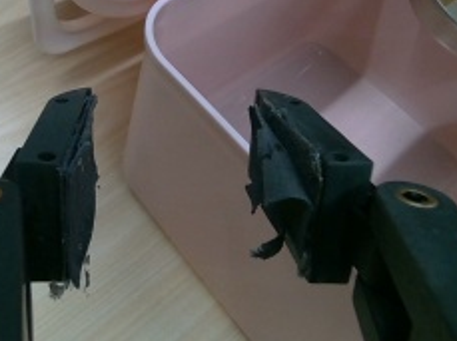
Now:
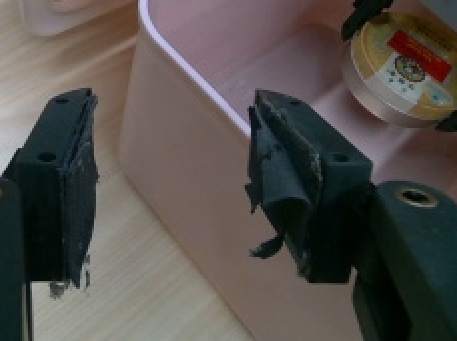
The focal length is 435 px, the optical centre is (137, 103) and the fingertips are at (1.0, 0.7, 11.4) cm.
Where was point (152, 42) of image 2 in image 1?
[156, 62]
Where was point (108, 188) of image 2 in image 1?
[112, 199]
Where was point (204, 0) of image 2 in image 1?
[205, 23]
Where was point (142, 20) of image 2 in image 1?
[148, 42]
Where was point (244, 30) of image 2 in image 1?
[243, 50]
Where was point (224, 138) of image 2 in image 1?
[222, 152]
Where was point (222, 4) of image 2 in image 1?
[222, 26]
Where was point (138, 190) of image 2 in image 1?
[142, 201]
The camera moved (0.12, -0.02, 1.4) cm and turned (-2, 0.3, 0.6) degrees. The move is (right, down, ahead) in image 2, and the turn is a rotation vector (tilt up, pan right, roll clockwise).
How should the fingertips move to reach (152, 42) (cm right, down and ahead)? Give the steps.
In image 1: (156, 62)
Lens distortion: small
Without the rotation = (156, 62) rotated by (2, -0.3, -0.6) degrees = (153, 46)
Disparity in y = 46 - 42 = 4 px, too small to triangulate
Depth ~ 14.3 cm
Right of the camera = (x - centre x) * depth / focal length = (152 - 137) * 14.3 / 435 = 0.5 cm
Down from the camera = (y - centre y) * depth / focal length = (42 - 103) * 14.3 / 435 = -2.0 cm
From the fingertips = (right, down, depth) - fingertips = (0.5, -2.0, 14.3) - (1.0, 0.7, 11.4) = (-0.5, -2.7, 2.9) cm
Is that point where the fingertips would close? no
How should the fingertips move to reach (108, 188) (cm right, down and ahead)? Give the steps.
In image 1: (112, 199)
Lens distortion: small
Without the rotation = (112, 199) rotated by (2, -0.3, -0.6) degrees = (111, 183)
Disparity in y = 183 - 188 = -5 px, too small to triangulate
Depth ~ 24.3 cm
Right of the camera = (x - centre x) * depth / focal length = (108 - 137) * 24.3 / 435 = -1.6 cm
Down from the camera = (y - centre y) * depth / focal length = (188 - 103) * 24.3 / 435 = 4.7 cm
From the fingertips = (right, down, depth) - fingertips = (-1.6, 4.7, 24.3) - (1.0, 0.7, 11.4) = (-2.6, 4.0, 12.9) cm
Is that point where the fingertips would close? no
